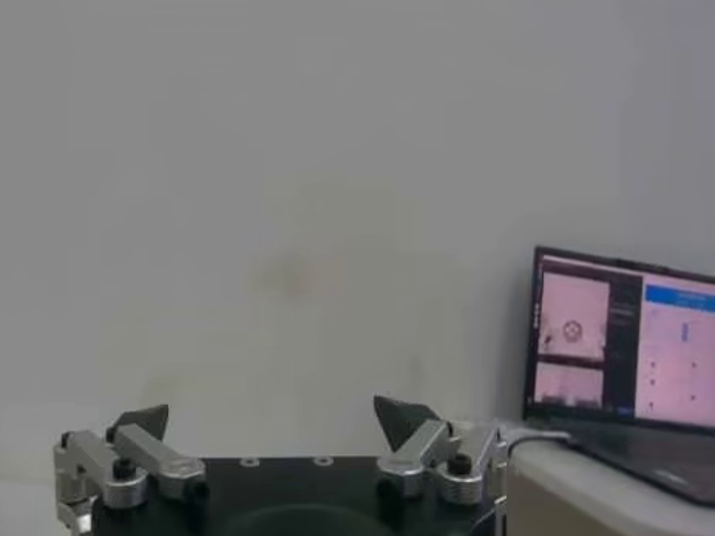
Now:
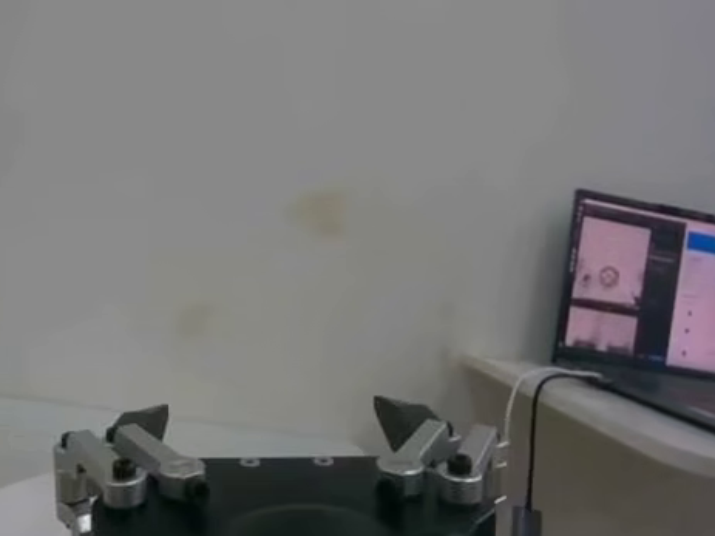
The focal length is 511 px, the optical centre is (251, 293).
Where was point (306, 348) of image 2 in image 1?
[276, 413]
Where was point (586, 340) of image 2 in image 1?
[554, 396]
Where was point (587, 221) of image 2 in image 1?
[548, 277]
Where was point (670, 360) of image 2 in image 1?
[639, 412]
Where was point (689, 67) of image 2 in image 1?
[631, 129]
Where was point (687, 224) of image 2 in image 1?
[644, 277]
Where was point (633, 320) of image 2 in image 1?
[599, 373]
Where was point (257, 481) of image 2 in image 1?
on the gripper
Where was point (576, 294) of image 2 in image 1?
[542, 349]
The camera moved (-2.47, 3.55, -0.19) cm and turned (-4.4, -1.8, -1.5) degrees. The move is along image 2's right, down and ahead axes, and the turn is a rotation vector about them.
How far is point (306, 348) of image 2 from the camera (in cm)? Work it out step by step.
Match in image 1: (276, 413)
Lens distortion: small
Corrected for the turn = (276, 413) rotated by (4.4, 1.8, 1.5) degrees = (289, 373)
Parallax in y = 373 - 348 = 25 px
Pixels from centre = 373 - 293 = 80 px
Depth = (focal length * move down - pixels from centre * move ahead) / parallax = (511 * 3.55 - 80 * (-0.19)) / 25 = (1814.05 - (-15.2)) / 25 = 1829.25 / 25 = 73.2 cm
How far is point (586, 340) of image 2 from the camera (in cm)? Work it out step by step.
Match in image 1: (554, 396)
Lens distortion: small
Corrected for the turn = (554, 396) rotated by (4.4, 1.8, 1.5) degrees = (570, 365)
Parallax in y = 365 - 340 = 25 px
Pixels from centre = 365 - 293 = 72 px
Depth = (focal length * move down - pixels from centre * move ahead) / parallax = (511 * 3.55 - 72 * (-0.19)) / 25 = (1814.05 - (-13.68)) / 25 = 1827.73 / 25 = 73.1 cm
